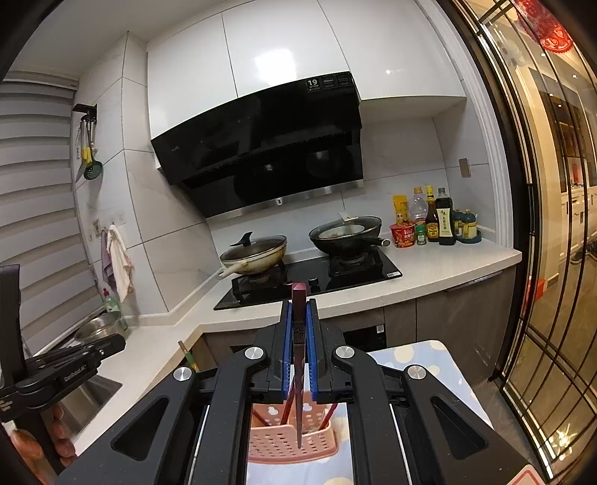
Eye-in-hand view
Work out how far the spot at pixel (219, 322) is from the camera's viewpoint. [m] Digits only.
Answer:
0.783
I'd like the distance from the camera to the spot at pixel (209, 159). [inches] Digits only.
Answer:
34.8
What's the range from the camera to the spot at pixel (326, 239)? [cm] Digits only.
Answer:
90.8
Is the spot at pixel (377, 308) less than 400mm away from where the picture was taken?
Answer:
No.
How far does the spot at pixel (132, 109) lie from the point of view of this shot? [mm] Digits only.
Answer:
682
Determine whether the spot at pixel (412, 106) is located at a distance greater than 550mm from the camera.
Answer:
Yes.
